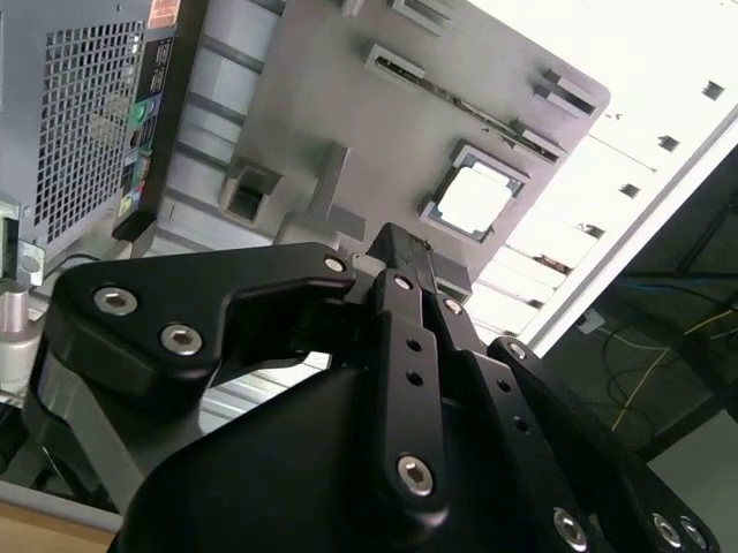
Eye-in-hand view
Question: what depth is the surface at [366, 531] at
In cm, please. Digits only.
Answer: 6.1

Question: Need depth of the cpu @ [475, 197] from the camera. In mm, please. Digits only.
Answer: 330

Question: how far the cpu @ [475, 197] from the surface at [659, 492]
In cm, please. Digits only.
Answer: 26.3

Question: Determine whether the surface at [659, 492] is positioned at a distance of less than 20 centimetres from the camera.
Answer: Yes.

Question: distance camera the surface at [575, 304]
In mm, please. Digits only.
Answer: 401

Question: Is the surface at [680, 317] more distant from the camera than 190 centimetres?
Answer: No.

